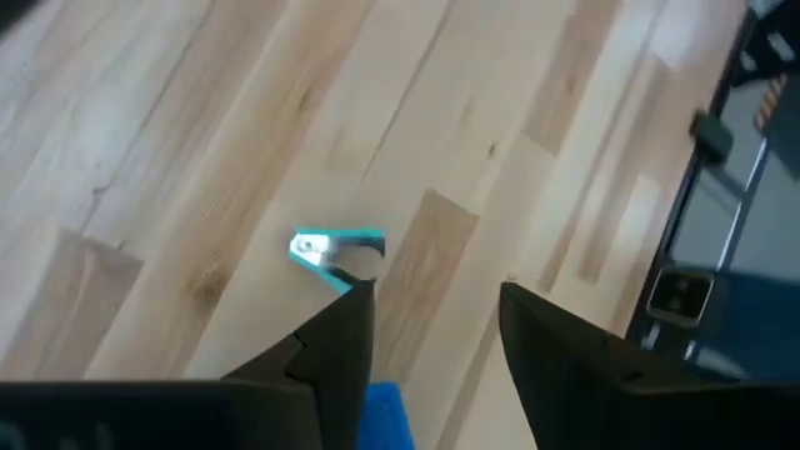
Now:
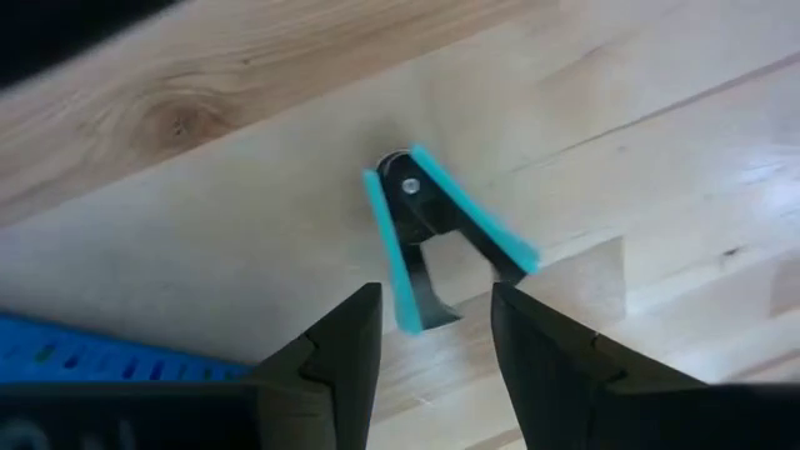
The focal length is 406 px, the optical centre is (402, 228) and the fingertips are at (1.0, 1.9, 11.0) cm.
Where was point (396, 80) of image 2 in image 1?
[271, 212]
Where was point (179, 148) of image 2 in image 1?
[214, 304]
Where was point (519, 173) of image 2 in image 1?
[352, 200]
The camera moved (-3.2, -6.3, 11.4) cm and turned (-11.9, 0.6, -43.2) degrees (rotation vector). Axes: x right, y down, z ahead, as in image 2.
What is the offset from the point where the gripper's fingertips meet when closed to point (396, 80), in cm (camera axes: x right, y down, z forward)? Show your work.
Match in image 1: (271, 212)
Lens distortion: small
With the camera's turn undone = (271, 212) rotated by (11.9, -0.6, 43.2) degrees = (340, 40)
Disparity in x = 340 − 396 = -56 px
Pixels from centre = 340 − 402 = -62 px
Depth = (focal length × move right − pixels from centre × move ahead) ÷ disparity = (406 × (-3.2) − (-62) × 11.4) ÷ (-56) = (-1299.2 − (-706.8)) ÷ (-56) = -592.4 ÷ (-56) = 10.6 cm
Right of the camera = (x − centre x) × depth ÷ focal length = (396 − 402) × 10.6 ÷ 406 = -0.2 cm
Down from the camera = (y − centre y) × depth ÷ focal length = (80 − 228) × 10.6 ÷ 406 = -3.9 cm
From the fingertips = (right, down, depth) − fingertips = (-0.2, -3.9, 10.6) − (1.0, 1.9, 11.0) = (-1.2, -5.8, -0.4) cm
Between the fingers? no
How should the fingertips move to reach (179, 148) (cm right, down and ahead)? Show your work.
Match in image 1: (214, 304)
Lens distortion: small
With the camera's turn undone = (214, 304) rotated by (11.9, -0.6, 43.2) degrees = (235, 73)
Disparity in y = 73 − 148 = -75 px
Pixels from centre = 73 − 228 = -155 px
Depth = (focal length × move down − pixels from centre × move ahead) ÷ disparity = (406 × (-6.3) − (-155) × 11.4) ÷ (-75) = (-2557.8 − (-1767)) ÷ (-75) = -790.8 ÷ (-75) = 10.5 cm
Right of the camera = (x − centre x) × depth ÷ focal length = (179 − 402) × 10.5 ÷ 406 = -5.8 cm
Down from the camera = (y − centre y) × depth ÷ focal length = (148 − 228) × 10.5 ÷ 406 = -2.1 cm
From the fingertips = (right, down, depth) − fingertips = (-5.8, -2.1, 10.5) − (1.0, 1.9, 11.0) = (-6.8, -4.0, -0.5) cm
Between the fingers? no
